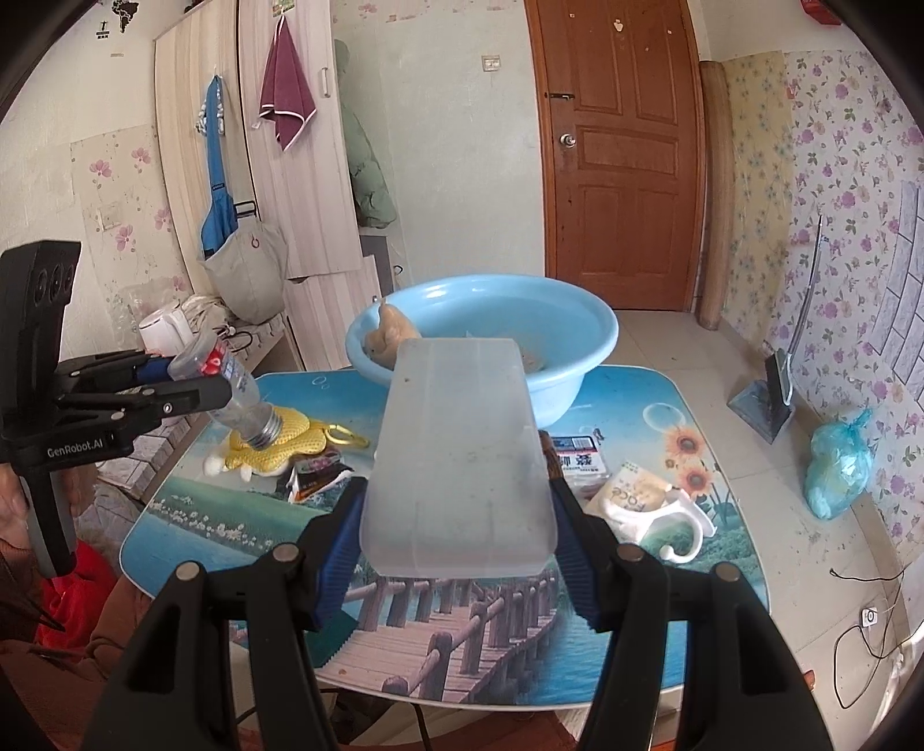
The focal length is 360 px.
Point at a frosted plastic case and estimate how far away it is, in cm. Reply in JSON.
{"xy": [460, 499], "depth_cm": 10.9}
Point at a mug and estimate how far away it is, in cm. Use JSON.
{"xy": [165, 332], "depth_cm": 57.1}
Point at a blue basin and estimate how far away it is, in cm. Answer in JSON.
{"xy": [556, 322], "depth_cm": 38.0}
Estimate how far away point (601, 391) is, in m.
0.364
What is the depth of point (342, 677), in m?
0.154
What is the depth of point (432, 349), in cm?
15.8
